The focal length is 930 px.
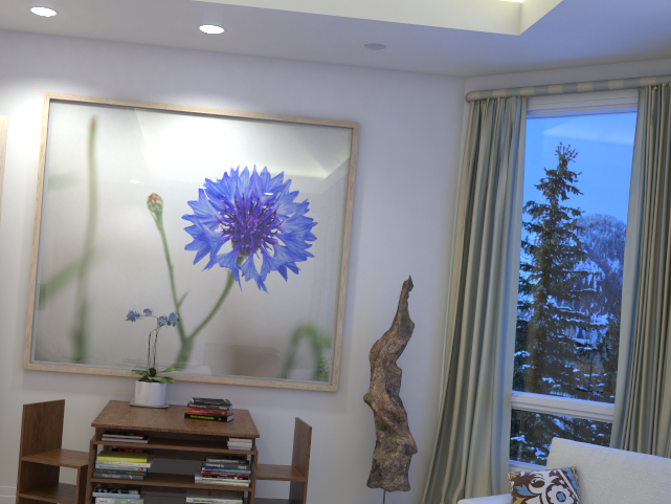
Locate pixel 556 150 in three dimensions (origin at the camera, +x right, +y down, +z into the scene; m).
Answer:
(1.15, -0.52, 4.96)

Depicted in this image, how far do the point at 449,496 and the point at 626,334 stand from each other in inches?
49.9

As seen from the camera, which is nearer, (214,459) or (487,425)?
(214,459)

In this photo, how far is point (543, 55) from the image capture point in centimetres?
468

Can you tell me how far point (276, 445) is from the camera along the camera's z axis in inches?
196

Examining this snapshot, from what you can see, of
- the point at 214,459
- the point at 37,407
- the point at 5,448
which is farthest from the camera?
the point at 5,448

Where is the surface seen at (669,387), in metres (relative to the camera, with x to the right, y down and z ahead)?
(1.53, 0.62, 4.33)

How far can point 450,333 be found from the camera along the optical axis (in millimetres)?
5075

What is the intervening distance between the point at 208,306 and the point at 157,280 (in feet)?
1.01

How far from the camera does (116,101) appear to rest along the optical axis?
16.1ft

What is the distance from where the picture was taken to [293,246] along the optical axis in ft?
16.5

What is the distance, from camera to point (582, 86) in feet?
15.6

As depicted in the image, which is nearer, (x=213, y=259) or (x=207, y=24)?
(x=207, y=24)

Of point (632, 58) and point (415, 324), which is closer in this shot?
point (632, 58)

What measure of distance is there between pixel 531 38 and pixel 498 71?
2.06 feet

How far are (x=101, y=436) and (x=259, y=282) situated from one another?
1.30 meters

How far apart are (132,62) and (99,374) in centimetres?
167

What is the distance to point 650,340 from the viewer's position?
4494 millimetres

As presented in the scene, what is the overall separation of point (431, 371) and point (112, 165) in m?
2.06

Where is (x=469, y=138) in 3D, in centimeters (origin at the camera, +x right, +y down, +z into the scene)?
(72, -61, 512)

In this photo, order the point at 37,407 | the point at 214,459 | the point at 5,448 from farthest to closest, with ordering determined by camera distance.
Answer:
the point at 5,448
the point at 37,407
the point at 214,459

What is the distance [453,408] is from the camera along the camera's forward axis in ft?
16.3

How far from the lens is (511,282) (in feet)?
16.1
